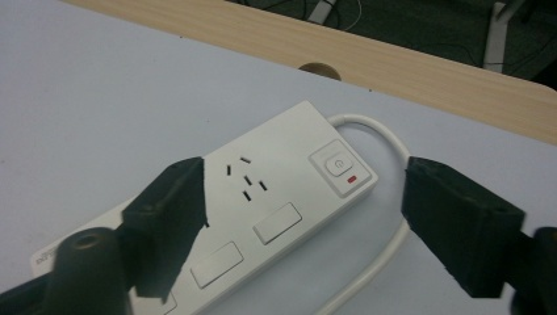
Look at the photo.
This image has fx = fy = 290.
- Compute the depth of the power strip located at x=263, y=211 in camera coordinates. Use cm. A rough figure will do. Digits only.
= 19
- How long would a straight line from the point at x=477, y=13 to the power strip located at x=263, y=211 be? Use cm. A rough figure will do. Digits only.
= 162
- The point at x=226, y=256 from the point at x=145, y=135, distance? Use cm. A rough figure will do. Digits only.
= 13
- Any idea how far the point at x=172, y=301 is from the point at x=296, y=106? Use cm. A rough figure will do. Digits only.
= 16
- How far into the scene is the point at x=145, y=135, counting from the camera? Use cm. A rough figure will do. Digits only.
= 24
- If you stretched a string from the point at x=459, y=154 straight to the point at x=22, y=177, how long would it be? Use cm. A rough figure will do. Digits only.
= 35
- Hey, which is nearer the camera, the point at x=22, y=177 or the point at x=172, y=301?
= point at x=172, y=301
